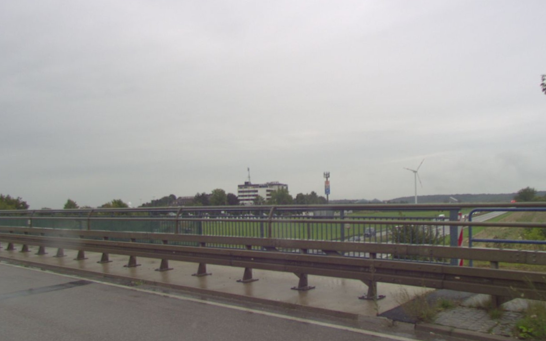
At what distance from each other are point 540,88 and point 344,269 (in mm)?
9403

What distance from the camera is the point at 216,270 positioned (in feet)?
32.1

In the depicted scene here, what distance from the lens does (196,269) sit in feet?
33.3

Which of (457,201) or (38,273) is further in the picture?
(38,273)

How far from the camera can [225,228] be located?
13.0 metres

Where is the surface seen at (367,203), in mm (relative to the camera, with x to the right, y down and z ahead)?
(1464, 508, 7160)

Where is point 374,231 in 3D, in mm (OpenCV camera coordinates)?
(2163, 1272, 9828)

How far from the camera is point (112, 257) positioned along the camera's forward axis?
12988 millimetres

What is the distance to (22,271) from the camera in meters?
11.4

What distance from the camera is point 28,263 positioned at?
1313 centimetres

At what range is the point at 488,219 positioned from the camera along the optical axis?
19.0 feet

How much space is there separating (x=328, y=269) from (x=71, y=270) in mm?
7248

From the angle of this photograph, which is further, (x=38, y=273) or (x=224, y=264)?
(x=38, y=273)

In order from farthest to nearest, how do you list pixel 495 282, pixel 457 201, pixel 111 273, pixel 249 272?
pixel 111 273 → pixel 249 272 → pixel 457 201 → pixel 495 282

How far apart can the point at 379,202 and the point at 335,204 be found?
76 centimetres

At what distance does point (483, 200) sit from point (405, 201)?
1.09m

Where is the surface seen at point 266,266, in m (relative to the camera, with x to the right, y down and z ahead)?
(-0.11, 1.61, 7.90)

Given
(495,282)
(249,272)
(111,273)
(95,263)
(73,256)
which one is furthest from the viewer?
(73,256)

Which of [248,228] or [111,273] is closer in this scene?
[111,273]

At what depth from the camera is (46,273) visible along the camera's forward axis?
10933mm

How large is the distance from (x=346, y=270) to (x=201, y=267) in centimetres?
468

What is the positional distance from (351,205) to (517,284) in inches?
107

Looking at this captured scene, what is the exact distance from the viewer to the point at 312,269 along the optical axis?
720 centimetres
